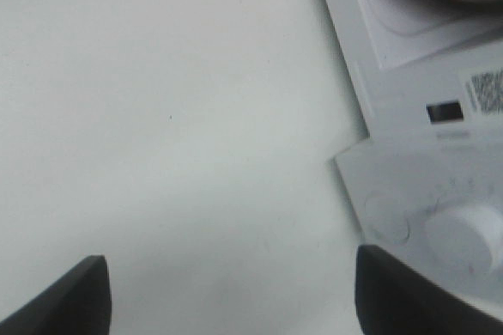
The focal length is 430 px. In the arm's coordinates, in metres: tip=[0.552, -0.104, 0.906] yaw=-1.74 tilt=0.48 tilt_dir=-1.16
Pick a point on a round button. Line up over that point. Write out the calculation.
Round button: pixel (463, 231)
Where the gripper would land: (126, 205)
Offset right in the picture ≈ 0.132 m
Offset up in the picture ≈ 0.001 m
Picture right, in the arm's axes = (cos(yaw), sin(yaw)) = (cos(-1.74), sin(-1.74)) = (-0.168, -0.986)
Picture up, in the arm's axes = (-sin(yaw), cos(yaw)) = (0.986, -0.168)
Move = offset right × picture right + offset up × picture up = 0.132 × (-0.168, -0.986) + 0.001 × (0.986, -0.168) = (-0.021, -0.130) m
Target = tip + move = (0.552, -0.104) + (-0.021, -0.130) = (0.531, -0.234) m
Length of the move = √((-0.021)² + (-0.130)²) = 0.132 m
Lined up before moving (within 0.02 m)? 0.132 ≥ 0.02, so no
